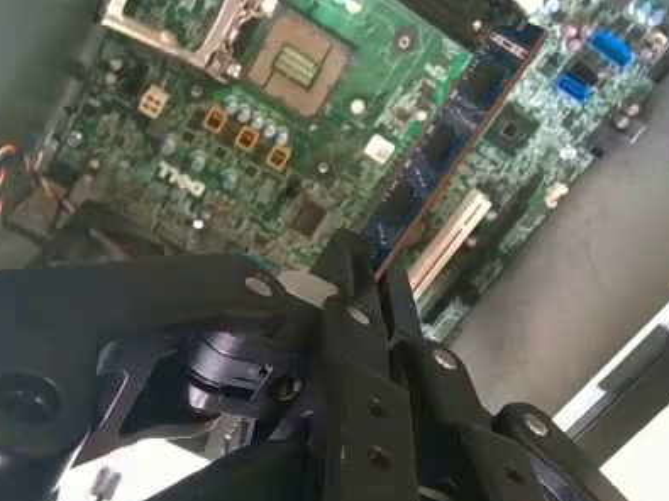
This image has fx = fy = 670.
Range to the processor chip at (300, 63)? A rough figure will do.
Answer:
33 cm
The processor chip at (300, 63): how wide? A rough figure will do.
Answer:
4 cm
